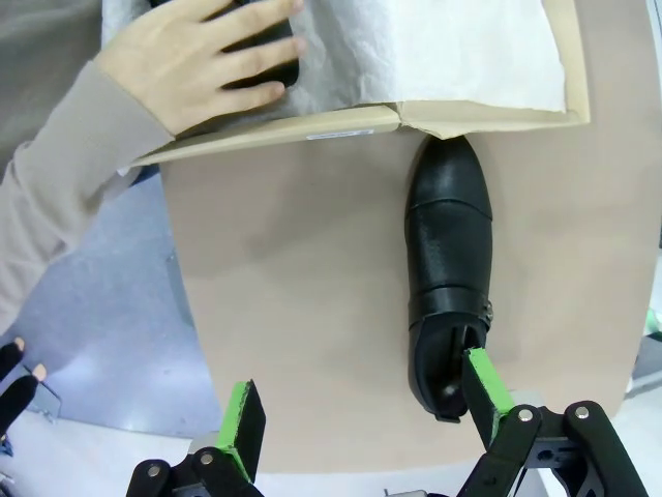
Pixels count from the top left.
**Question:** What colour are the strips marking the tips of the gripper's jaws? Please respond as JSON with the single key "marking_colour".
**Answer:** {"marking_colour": "green"}

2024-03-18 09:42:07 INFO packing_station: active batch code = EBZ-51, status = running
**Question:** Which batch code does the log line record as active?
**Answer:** The active batch code is EBZ-51.

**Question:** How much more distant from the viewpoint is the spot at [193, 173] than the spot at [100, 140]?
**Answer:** Around 6.7 in, I think.

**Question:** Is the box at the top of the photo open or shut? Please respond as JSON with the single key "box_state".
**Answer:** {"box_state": "open"}

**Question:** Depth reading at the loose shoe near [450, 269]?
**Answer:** I'd estimate 12.4 in.

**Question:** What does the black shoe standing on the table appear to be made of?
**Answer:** Leather or imitation leather

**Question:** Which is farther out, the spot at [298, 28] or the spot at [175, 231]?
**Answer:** The spot at [175, 231] is further.

